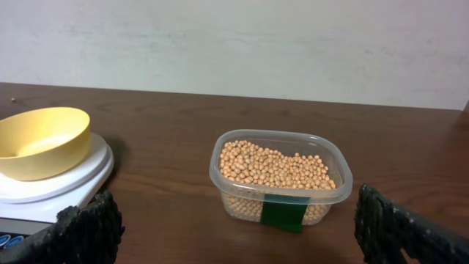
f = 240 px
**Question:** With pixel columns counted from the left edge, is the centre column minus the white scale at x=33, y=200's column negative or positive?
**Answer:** positive

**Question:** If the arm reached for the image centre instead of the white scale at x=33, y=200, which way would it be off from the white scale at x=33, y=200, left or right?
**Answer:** right

